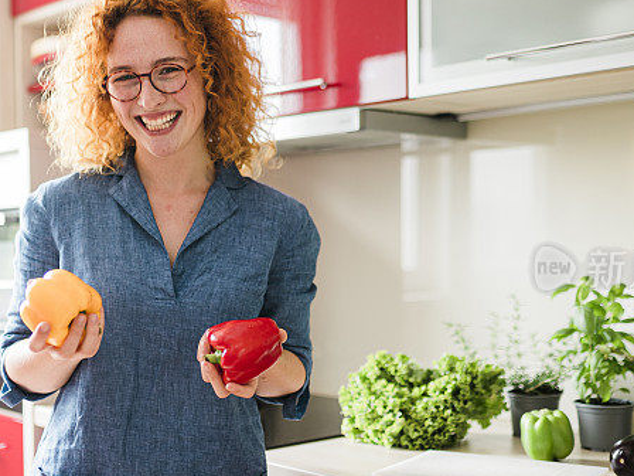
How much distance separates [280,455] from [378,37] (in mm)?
779

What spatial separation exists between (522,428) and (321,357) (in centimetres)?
80

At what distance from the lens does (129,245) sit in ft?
4.61

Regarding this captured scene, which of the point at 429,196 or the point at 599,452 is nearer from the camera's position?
the point at 599,452

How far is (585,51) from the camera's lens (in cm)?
155

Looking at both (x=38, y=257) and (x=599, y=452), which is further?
(x=599, y=452)

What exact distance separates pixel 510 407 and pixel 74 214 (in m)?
0.95

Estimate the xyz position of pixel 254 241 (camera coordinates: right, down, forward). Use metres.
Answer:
(-0.09, 0.01, 1.44)

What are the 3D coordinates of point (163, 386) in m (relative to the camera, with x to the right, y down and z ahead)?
(-0.21, 0.21, 1.38)

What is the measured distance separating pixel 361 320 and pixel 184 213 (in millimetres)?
970

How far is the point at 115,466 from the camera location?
1.35 m

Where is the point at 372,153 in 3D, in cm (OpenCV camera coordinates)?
(13, -19, 231)

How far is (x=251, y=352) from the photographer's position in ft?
4.08

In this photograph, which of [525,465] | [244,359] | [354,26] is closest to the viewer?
[244,359]

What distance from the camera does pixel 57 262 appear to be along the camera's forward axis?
1450mm

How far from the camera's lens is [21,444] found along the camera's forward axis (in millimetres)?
2201

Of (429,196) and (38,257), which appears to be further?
(429,196)

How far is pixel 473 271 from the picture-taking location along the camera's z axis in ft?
6.94

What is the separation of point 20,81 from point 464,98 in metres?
1.61

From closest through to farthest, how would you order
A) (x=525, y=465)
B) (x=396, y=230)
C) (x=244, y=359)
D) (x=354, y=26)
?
(x=244, y=359) → (x=525, y=465) → (x=354, y=26) → (x=396, y=230)

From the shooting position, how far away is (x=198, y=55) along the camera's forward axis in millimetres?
1440

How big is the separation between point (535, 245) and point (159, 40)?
3.07ft

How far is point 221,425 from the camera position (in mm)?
1394
